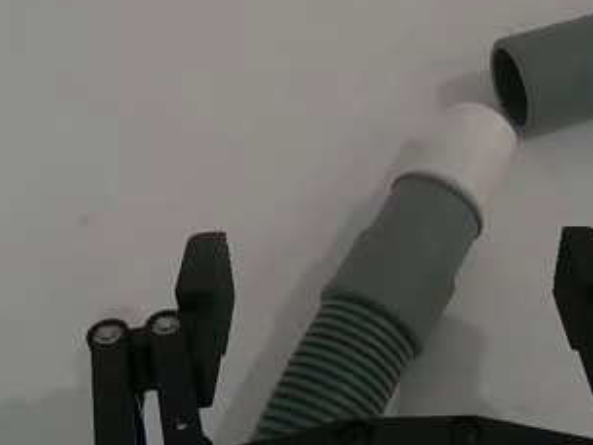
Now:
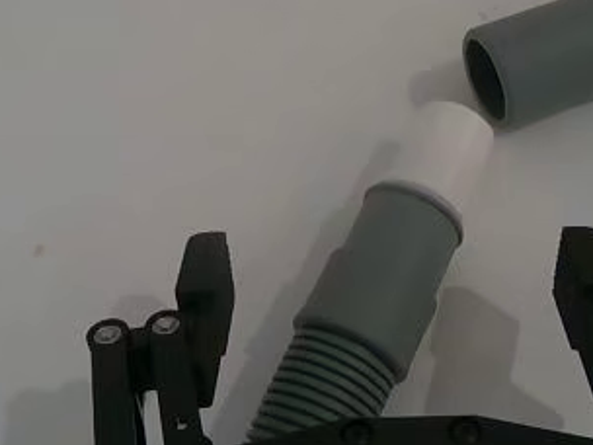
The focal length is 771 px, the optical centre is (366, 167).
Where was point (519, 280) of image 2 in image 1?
[532, 275]
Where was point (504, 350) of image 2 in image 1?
[514, 339]
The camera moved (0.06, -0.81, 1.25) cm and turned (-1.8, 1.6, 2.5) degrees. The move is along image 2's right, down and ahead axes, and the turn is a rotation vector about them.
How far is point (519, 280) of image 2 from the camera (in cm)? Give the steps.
Same point in image 1: (532, 275)
Lens distortion: small
With the camera's turn undone = (532, 275) rotated by (1.8, -1.6, -2.5) degrees = (513, 243)
Parallax in y = 243 - 280 = -37 px
Pixels from centre = 243 - 167 = 76 px
Depth = (focal length · move down - pixels from centre · move ahead) / parallax = (771 · (-0.81) - 76 · 1.25) / (-37) = (-624.51 - 95) / (-37) = -719.51 / (-37) = 19.4 cm
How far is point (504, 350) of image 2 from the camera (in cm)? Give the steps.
Same point in image 1: (514, 339)
Lens distortion: small
With the camera's turn undone = (514, 339) rotated by (1.8, -1.6, -2.5) degrees = (498, 307)
Parallax in y = 307 - 350 = -43 px
Pixels from centre = 307 - 167 = 140 px
Depth = (focal length · move down - pixels from centre · move ahead) / parallax = (771 · (-0.81) - 140 · 1.25) / (-43) = (-624.51 - 175) / (-43) = -799.51 / (-43) = 18.6 cm
